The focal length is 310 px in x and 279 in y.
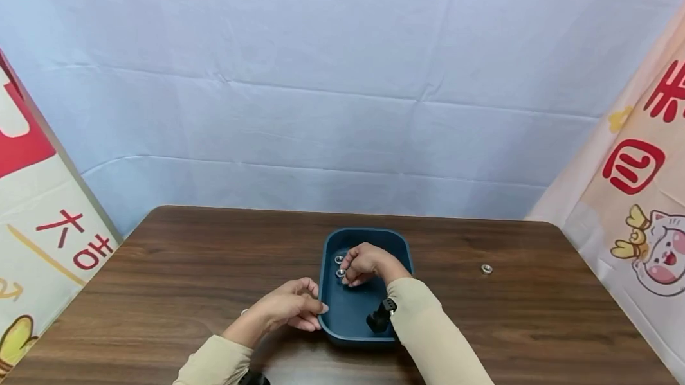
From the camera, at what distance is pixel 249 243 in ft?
2.304

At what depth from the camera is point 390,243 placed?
63.1cm

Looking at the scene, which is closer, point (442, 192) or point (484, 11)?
point (484, 11)

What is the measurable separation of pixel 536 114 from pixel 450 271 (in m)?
0.376

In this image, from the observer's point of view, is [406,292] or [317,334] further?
[317,334]

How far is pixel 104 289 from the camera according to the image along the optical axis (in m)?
0.598

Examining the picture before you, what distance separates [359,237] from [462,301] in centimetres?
23.5

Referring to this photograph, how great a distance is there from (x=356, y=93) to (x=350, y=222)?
348 mm

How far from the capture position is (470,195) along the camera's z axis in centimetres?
71.3

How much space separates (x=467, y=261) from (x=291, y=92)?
52.3 centimetres

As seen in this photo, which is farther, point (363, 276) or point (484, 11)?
point (363, 276)

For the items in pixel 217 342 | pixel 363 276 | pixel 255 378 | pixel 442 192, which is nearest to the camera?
pixel 217 342

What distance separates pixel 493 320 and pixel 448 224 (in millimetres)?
270

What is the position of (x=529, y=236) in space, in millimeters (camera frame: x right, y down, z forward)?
(450, 119, 723)

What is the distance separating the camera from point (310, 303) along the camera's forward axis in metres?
0.471

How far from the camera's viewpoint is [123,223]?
30.12 inches

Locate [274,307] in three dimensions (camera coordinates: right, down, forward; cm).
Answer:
(-9.5, 18.1, 44.3)

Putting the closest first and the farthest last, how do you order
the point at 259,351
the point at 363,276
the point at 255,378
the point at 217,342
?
the point at 217,342
the point at 255,378
the point at 259,351
the point at 363,276

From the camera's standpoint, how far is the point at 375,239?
2.073 ft

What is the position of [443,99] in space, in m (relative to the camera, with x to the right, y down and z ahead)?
(0.181, -0.187, 0.541)

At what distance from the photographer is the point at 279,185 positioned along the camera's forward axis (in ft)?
2.385

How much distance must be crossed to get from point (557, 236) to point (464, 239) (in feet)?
0.757

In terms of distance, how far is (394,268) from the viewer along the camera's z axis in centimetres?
49.0
